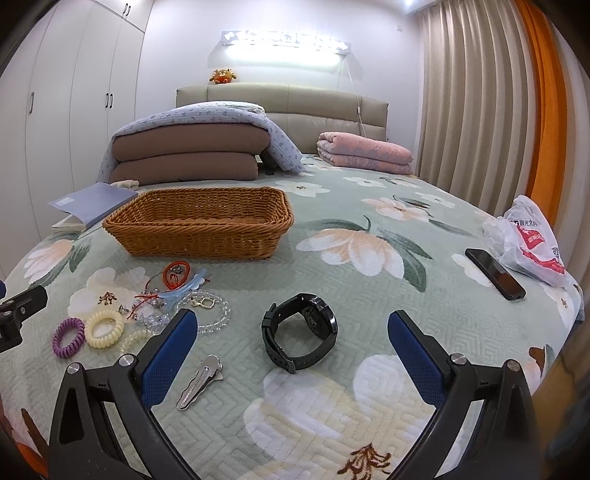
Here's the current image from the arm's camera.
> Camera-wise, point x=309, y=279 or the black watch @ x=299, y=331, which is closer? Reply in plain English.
Of point x=309, y=279 and the black watch @ x=299, y=331, the camera is closer to the black watch @ x=299, y=331.
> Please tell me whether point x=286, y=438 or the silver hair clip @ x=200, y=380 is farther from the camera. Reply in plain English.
Given point x=286, y=438 and the silver hair clip @ x=200, y=380, the farther one from the lens is the silver hair clip @ x=200, y=380.
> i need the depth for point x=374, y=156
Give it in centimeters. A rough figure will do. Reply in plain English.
The camera is separated from point x=374, y=156 by 129 cm.
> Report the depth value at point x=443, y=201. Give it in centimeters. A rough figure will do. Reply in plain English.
The estimated depth of point x=443, y=201 from the camera is 81 cm.
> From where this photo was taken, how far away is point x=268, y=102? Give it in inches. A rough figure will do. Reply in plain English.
Point x=268, y=102 is at a depth of 60 in.
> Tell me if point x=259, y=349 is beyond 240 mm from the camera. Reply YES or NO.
NO.
